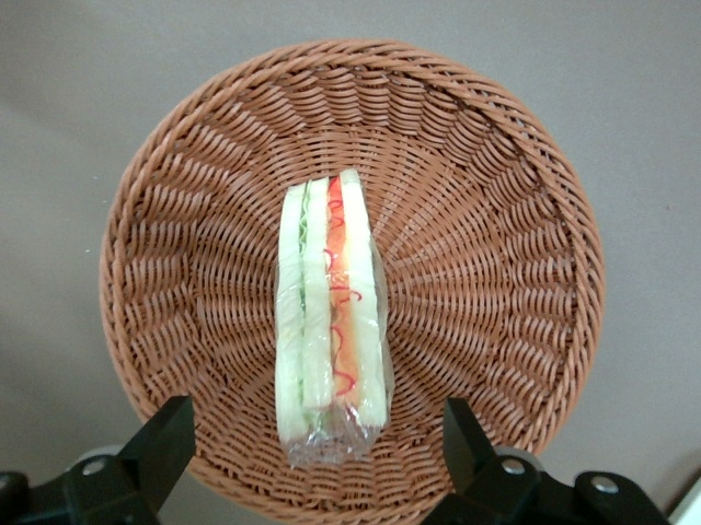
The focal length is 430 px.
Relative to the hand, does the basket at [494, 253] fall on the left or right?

Confirmed: right.

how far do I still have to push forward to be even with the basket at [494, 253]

About 12.3 centimeters.

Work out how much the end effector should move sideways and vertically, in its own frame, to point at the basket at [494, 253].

You'd move 10.5 centimeters right and 4.2 centimeters up.

